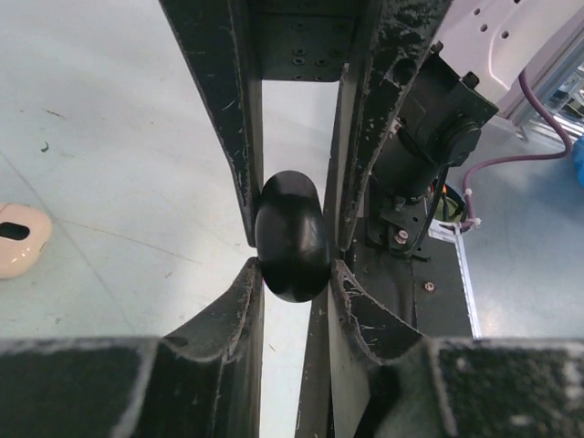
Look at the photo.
The surface at (390, 335) — depth, in centimeters?
The surface at (390, 335) sits about 7.7 cm away.
The surface at (70, 396) — depth, in centimeters?
The surface at (70, 396) sits about 3.2 cm away.
The surface at (191, 310) — depth, in centimeters?
The surface at (191, 310) sits about 28.7 cm away.
